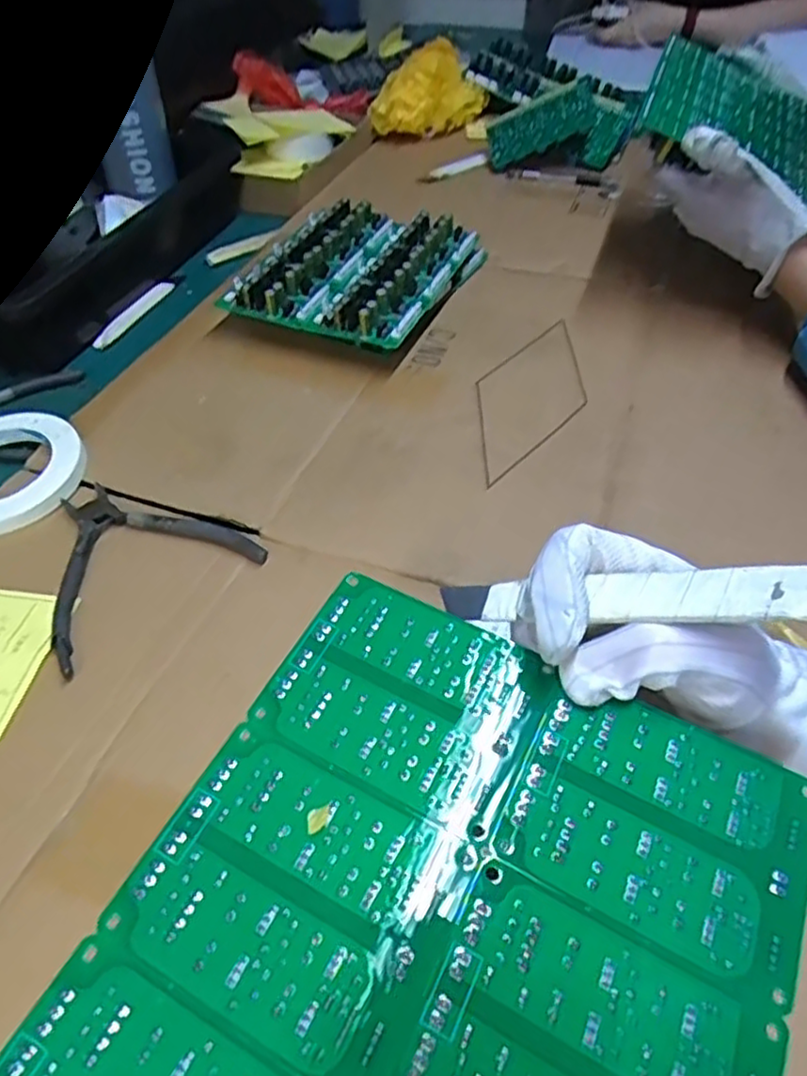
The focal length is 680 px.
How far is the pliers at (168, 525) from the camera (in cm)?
44.4
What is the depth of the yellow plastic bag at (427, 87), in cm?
92.5
